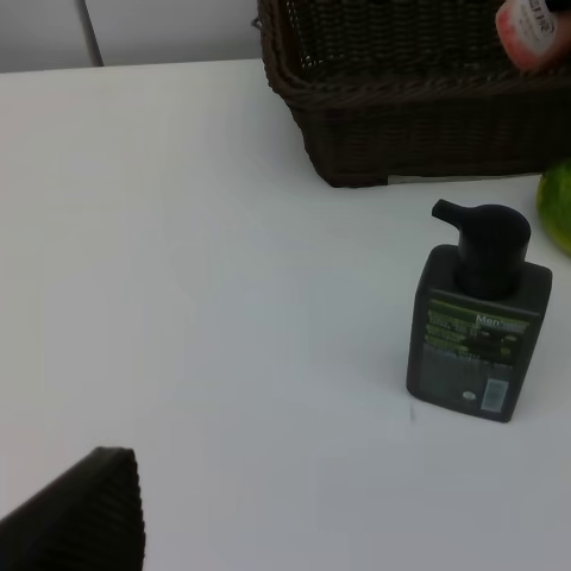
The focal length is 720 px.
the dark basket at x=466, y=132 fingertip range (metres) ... 0.41
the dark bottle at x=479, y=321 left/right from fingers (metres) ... right 0.06
